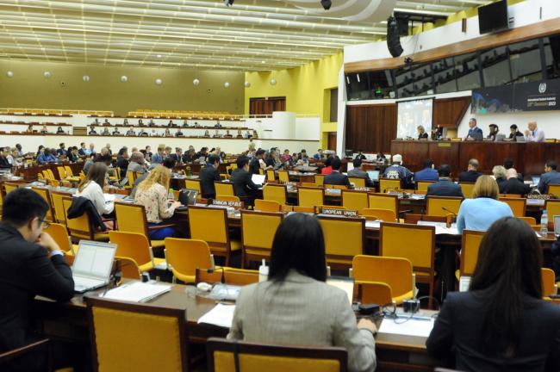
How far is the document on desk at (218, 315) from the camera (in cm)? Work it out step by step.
Edge pixels: (197, 320), (232, 320)
True size across the view ~ 17.3 cm
Size in pixels = 232 - 197 = 35 px
Focal length ~ 550 px
Distance = focal length * true size / size in pixels = 550 * 17.3 / 35 = 271.9 cm
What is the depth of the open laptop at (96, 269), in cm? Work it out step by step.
Edge pixels: (84, 240), (84, 292)
True size across the view ~ 31.4 cm
Size in pixels = 292 - 240 = 52 px
Distance = focal length * true size / size in pixels = 550 * 31.4 / 52 = 332.1 cm
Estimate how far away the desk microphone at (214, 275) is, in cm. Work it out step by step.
Edge pixels: (205, 272), (224, 272)
True size across the view ~ 10.9 cm
Size in pixels = 224 - 205 = 19 px
Distance = focal length * true size / size in pixels = 550 * 10.9 / 19 = 315.5 cm
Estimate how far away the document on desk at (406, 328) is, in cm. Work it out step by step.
Edge pixels: (380, 324), (432, 327)
True size across the view ~ 25.1 cm
Size in pixels = sqrt((432 - 380)**2 + (327 - 324)**2) = 52 px
Distance = focal length * true size / size in pixels = 550 * 25.1 / 52 = 265.5 cm
